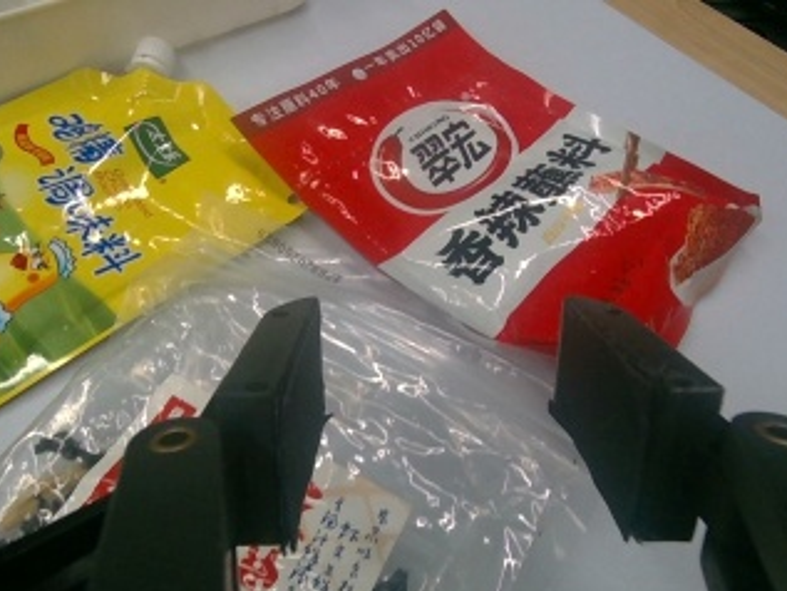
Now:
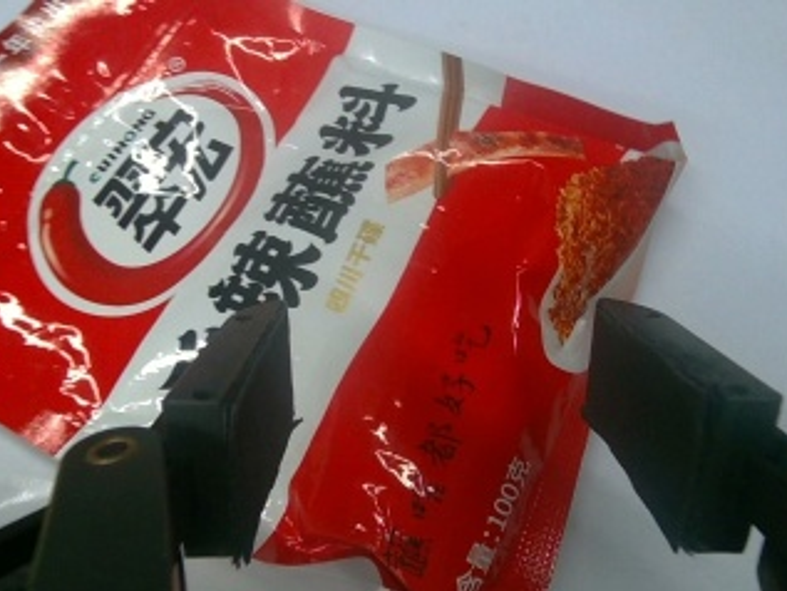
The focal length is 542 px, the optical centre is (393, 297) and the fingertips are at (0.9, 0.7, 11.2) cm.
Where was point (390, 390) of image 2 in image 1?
[577, 281]
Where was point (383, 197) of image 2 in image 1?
[588, 190]
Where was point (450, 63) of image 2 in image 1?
[632, 137]
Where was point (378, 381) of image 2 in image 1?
[570, 276]
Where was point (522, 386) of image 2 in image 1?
[655, 293]
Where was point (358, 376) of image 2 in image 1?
[557, 273]
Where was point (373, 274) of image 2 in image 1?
[573, 228]
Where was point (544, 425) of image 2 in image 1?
[660, 324]
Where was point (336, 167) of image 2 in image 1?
[558, 171]
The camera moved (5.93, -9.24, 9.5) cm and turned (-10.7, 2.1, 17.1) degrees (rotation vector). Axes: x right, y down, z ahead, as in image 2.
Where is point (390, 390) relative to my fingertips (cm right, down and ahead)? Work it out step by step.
In image 1: (577, 281)
Lens distortion: small
Corrected for the turn = (577, 281) rotated by (10.7, -2.1, -17.1) degrees = (533, 128)
Disparity in y = 128 − 390 = -262 px
Pixels from centre = 128 − 297 = -169 px
Depth = (focal length × move down − pixels from centre × move ahead) / disparity = (542 × (-9.24) − (-169) × 9.5) / (-262) = (-5008.08 − (-1605.5)) / (-262) = -3402.58 / (-262) = 13.0 cm
Right of the camera = (x − centre x) × depth / focal length = (390 − 393) × 13.0 / 542 = -0.1 cm
Down from the camera = (y − centre y) × depth / focal length = (390 − 297) × 13.0 / 542 = 2.2 cm
Offset = (right, down, depth) − fingertips = (-0.1, 2.2, 13.0) − (0.9, 0.7, 11.2) = (-1.0, 1.5, 1.8) cm
Between the fingers? no
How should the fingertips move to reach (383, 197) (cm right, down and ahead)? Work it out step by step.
In image 1: (588, 190)
Lens distortion: small
Corrected for the turn = (588, 190) rotated by (10.7, -2.1, -17.1) degrees = (521, 29)
Disparity in y = 29 − 197 = -168 px
Pixels from centre = 29 − 297 = -268 px
Depth = (focal length × move down − pixels from centre × move ahead) / disparity = (542 × (-9.24) − (-268) × 9.5) / (-168) = (-5008.08 − (-2546)) / (-168) = -2462.08 / (-168) = 14.7 cm
Right of the camera = (x − centre x) × depth / focal length = (383 − 393) × 14.7 / 542 = -0.3 cm
Down from the camera = (y − centre y) × depth / focal length = (197 − 297) × 14.7 / 542 = -2.7 cm
Offset = (right, down, depth) − fingertips = (-0.3, -2.7, 14.7) − (0.9, 0.7, 11.2) = (-1.2, -3.4, 3.5) cm
Between the fingers? no
